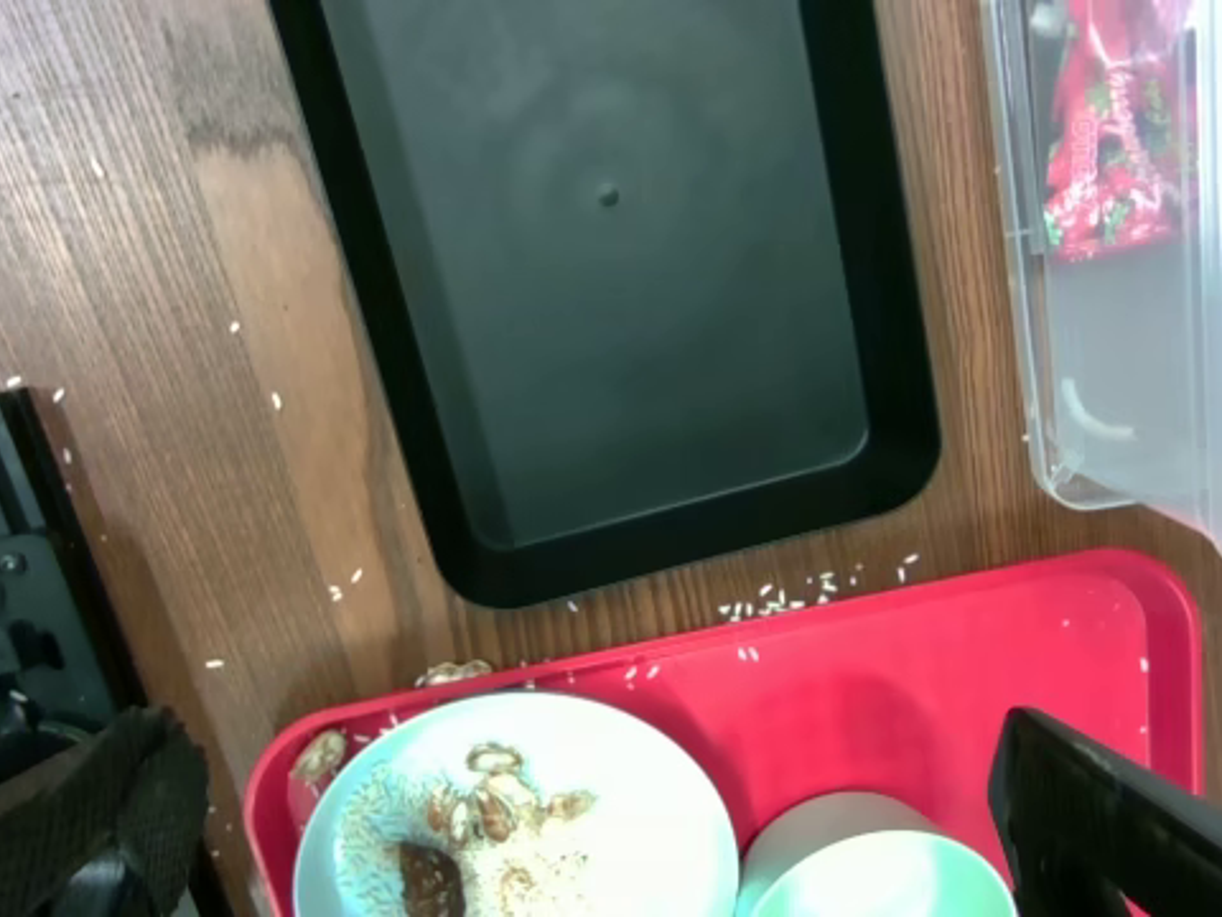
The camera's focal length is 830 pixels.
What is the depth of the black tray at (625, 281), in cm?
31.2
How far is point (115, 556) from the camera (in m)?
0.326
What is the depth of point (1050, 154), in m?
0.314
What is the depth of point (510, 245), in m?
0.312
